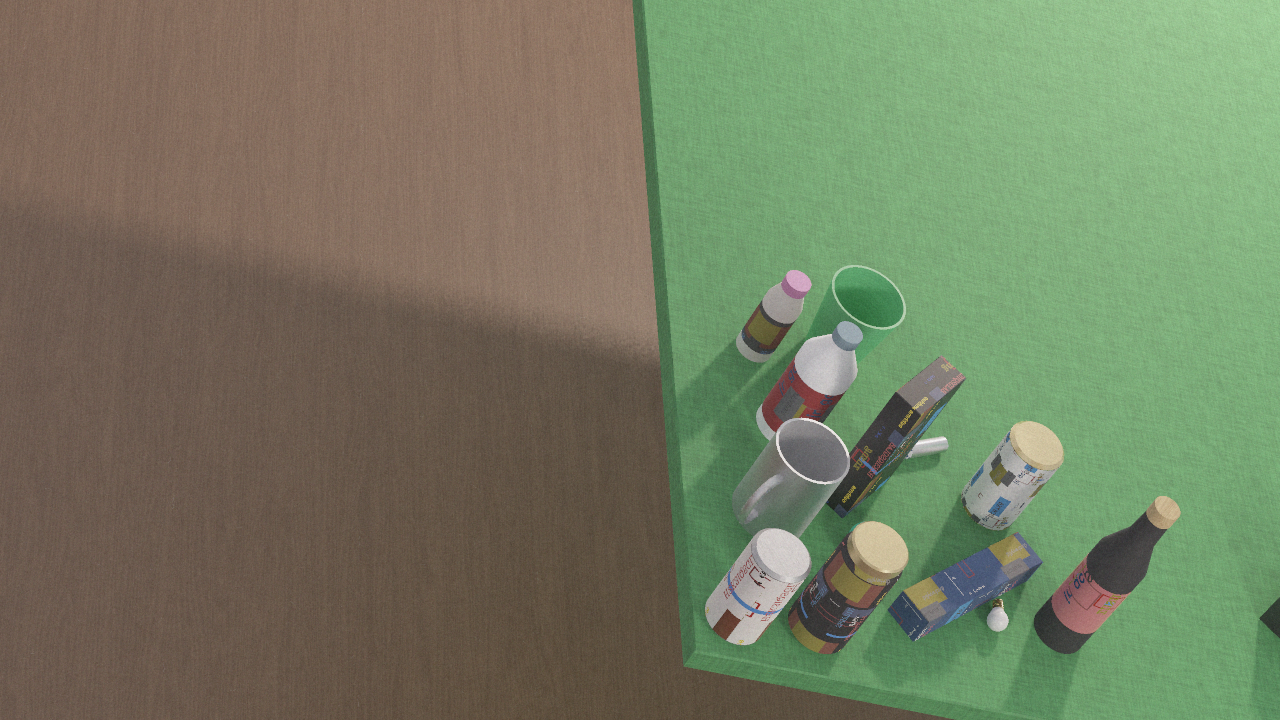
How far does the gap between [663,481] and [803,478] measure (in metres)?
1.113

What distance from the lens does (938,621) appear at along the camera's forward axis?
3.154 meters

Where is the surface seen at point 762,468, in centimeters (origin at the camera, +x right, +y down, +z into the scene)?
(12.7, 11.2, 311.8)

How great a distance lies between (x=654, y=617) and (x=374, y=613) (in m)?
0.403

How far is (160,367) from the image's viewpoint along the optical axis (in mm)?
3951

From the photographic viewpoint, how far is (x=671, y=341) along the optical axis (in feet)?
10.795

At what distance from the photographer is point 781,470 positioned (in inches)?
121.72

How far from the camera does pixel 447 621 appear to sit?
3879mm

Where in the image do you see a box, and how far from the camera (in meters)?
[964,586], 3.181 meters

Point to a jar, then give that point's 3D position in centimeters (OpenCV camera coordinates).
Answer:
[848,587], at (20.8, 22.7, 300.9)

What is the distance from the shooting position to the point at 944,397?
3.135 metres

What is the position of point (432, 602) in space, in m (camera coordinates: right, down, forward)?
(-0.268, 0.313, 3.888)

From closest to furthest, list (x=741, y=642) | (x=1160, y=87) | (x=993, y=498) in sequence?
(x=741, y=642), (x=993, y=498), (x=1160, y=87)

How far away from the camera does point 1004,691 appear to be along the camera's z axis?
3163 mm

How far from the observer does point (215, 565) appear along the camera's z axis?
3.786 m

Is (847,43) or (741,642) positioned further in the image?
(847,43)

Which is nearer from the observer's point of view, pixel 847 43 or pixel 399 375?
pixel 847 43

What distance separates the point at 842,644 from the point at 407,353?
122.2cm

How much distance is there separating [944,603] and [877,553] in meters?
0.188
